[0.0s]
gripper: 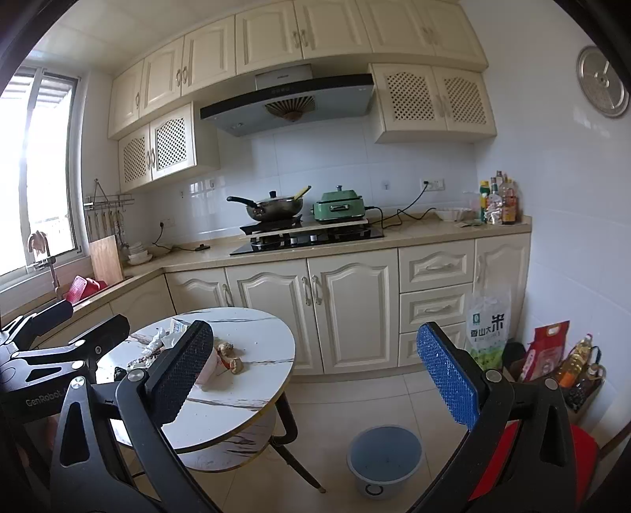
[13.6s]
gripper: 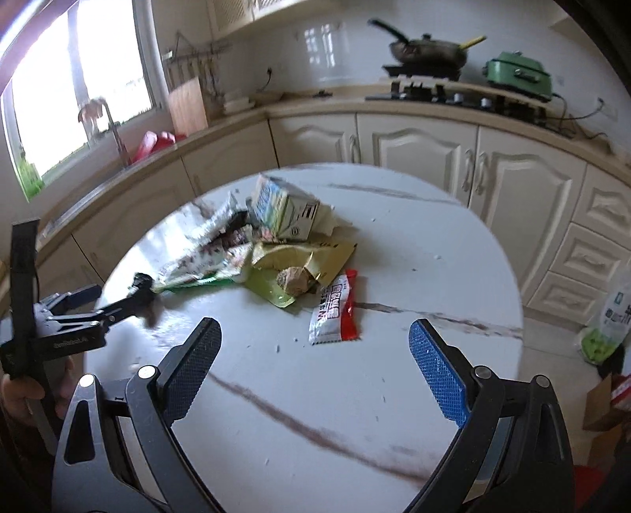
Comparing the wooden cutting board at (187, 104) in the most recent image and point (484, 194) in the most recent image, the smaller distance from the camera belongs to point (484, 194) in the most recent image.
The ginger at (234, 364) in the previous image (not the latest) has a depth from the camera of 44 cm.
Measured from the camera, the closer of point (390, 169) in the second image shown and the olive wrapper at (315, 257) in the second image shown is the olive wrapper at (315, 257) in the second image shown.
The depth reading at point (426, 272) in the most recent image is 22 cm.
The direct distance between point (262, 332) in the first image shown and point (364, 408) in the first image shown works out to 83 cm.
